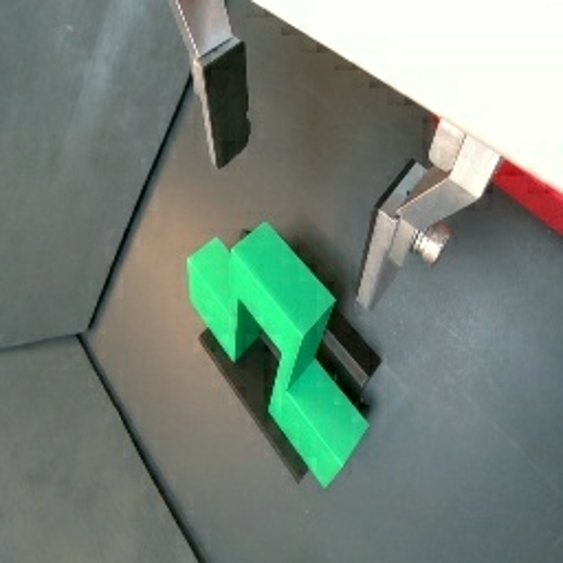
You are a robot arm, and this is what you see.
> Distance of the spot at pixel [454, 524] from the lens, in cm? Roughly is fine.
24cm
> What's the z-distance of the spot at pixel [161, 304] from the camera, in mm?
362mm
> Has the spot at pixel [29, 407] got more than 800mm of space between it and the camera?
no
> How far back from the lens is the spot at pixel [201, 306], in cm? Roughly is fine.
29cm
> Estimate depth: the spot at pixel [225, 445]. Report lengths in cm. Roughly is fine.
33cm
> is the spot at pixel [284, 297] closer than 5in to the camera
no
